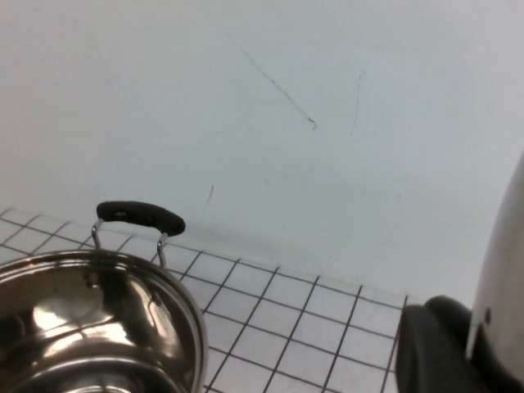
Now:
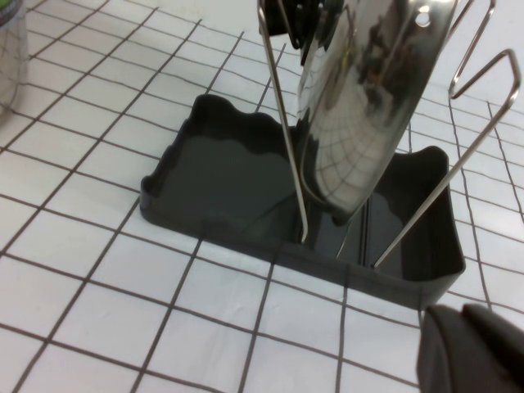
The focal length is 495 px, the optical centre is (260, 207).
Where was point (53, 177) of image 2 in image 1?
out of view
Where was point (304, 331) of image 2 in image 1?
out of view
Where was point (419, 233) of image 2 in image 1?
out of view
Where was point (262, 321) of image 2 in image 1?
out of view
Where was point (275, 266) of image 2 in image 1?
out of view
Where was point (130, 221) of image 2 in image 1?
out of view
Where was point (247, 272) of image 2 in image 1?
out of view
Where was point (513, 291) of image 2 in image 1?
out of view
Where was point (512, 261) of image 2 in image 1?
out of view
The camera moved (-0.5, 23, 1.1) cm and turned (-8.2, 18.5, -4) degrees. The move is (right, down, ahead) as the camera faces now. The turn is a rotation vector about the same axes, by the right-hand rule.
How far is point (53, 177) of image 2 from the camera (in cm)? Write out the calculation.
Match in image 1: out of view, so can't triangulate
Depth by eye ≈ 32.0 cm
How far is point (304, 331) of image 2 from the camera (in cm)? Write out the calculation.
Match in image 1: out of view, so can't triangulate
Depth by eye ≈ 28.0 cm
